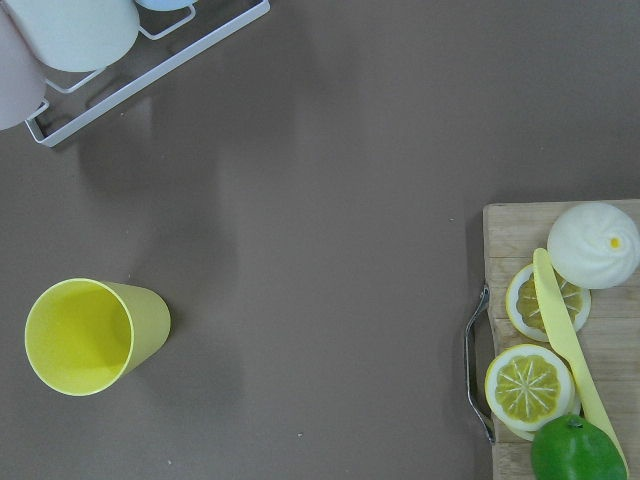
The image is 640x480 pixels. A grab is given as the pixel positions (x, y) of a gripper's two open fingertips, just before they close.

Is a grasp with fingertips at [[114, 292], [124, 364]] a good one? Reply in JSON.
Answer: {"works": false, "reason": "too_narrow"}

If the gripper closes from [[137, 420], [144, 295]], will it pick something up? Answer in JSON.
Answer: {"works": false, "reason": "finger_hits_object"}

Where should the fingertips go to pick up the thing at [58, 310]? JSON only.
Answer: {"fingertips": [[89, 270], [115, 394]]}

